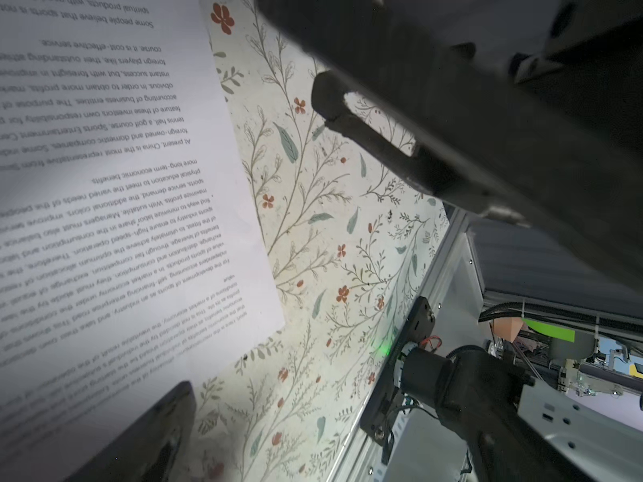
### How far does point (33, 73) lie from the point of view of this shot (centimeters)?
13.7 centimeters

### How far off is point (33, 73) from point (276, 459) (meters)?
0.312 meters

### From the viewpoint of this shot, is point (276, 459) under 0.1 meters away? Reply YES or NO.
NO

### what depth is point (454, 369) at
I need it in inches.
13.0 inches

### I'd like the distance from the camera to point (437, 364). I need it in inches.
13.9 inches

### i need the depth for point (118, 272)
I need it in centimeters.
16.5 centimeters

